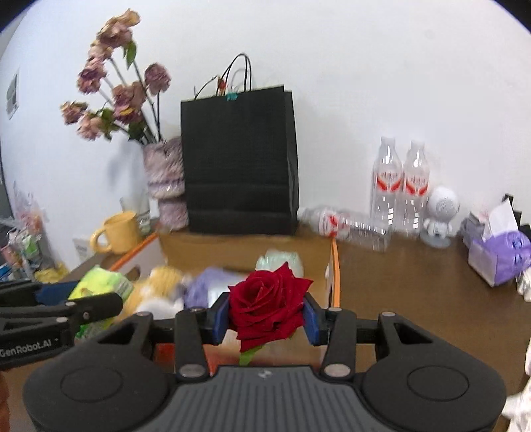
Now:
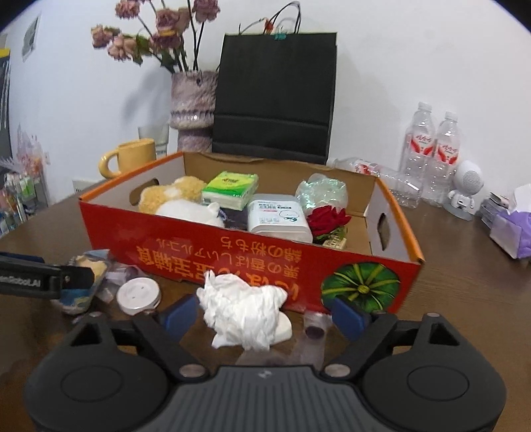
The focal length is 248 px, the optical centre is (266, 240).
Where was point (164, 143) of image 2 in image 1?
[146, 211]
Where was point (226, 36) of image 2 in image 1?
[182, 102]
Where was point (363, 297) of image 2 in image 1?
hidden
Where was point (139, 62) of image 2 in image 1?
[109, 138]
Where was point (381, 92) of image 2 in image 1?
[343, 132]
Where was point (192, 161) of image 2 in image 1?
[167, 242]
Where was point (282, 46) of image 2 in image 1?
[235, 107]
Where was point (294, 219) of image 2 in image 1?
hidden
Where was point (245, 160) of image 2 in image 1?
[211, 238]
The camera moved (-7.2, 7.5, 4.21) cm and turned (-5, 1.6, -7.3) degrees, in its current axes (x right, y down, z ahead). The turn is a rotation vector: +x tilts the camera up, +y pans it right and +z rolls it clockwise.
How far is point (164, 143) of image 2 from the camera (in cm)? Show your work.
In image 1: (146, 211)
Lens distortion: too large to triangulate
Depth ~ 57.3 cm
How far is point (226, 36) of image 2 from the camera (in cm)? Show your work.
In image 1: (182, 102)
Lens distortion: too large to triangulate
Depth ~ 40.3 cm
